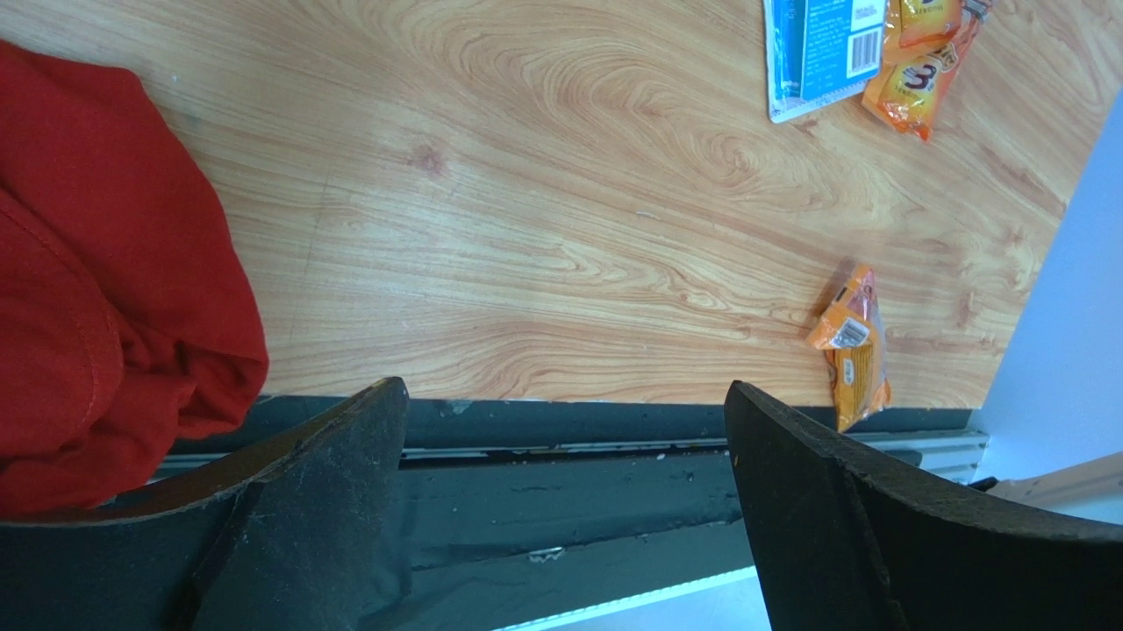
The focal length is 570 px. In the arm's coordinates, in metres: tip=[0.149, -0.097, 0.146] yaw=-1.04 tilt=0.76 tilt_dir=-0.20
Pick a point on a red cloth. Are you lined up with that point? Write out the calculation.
Red cloth: pixel (150, 386)
Spot straight below the gripper: (404, 273)
Gap right in the image ≈ -0.099 m
Gap up in the image ≈ -0.014 m
Image right, in the arm's axes = (cos(yaw), sin(yaw)) = (cos(-1.04), sin(-1.04)) = (0.506, -0.862)
Image up, in the arm's axes = (-sin(yaw), cos(yaw)) = (0.862, 0.506)
Move = gap right × image right + gap up × image up = -0.099 × (0.506, -0.862) + (-0.014) × (0.862, 0.506) = (-0.062, 0.078) m
New position = tip + move = (0.149, -0.097) + (-0.062, 0.078) = (0.087, -0.019) m
Distance to move = √((-0.062)² + 0.078²) = 0.100 m
Lined up (within 0.02 m)? 0.100 ≥ 0.02, so no
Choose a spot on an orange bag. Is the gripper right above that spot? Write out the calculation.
Orange bag: pixel (847, 336)
Spot straight below the gripper: (404, 273)
Gap right in the image ≈ 0.322 m
Gap up in the image ≈ -0.086 m
Image right, in the arm's axes = (cos(yaw), sin(yaw)) = (cos(-1.04), sin(-1.04)) = (0.506, -0.862)
Image up, in the arm's axes = (-sin(yaw), cos(yaw)) = (0.862, 0.506)
Move = gap right × image right + gap up × image up = 0.322 × (0.506, -0.862) + (-0.086) × (0.862, 0.506) = (0.089, -0.321) m
New position = tip + move = (0.149, -0.097) + (0.089, -0.321) = (0.238, -0.418) m
Distance to move = √(0.089² + (-0.321)²) = 0.333 m
Lined up (within 0.02 m)? 0.333 ≥ 0.02, so no
